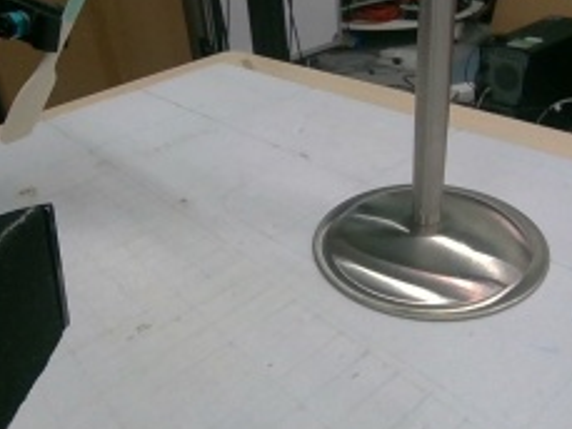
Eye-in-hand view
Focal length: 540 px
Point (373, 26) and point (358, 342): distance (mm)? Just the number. 2793
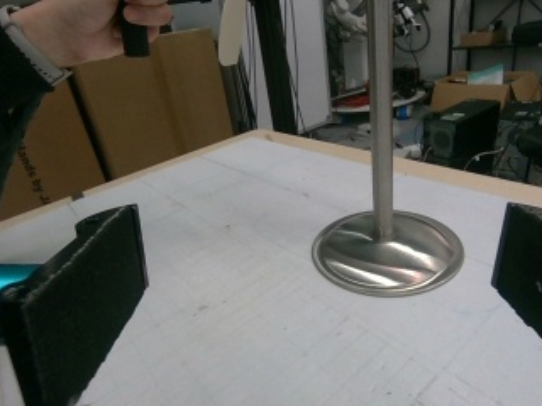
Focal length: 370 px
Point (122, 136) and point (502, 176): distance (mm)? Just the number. 1815
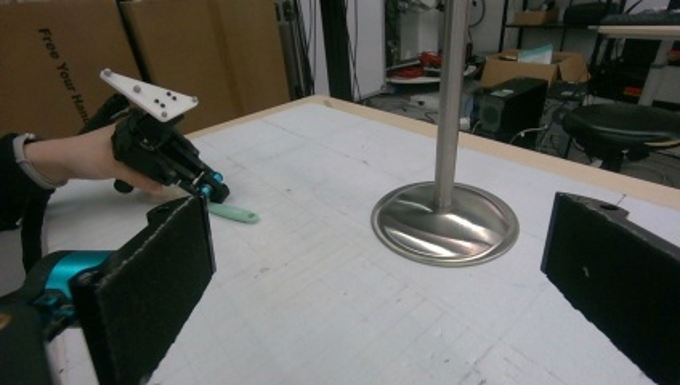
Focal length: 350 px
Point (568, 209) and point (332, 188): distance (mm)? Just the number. 363
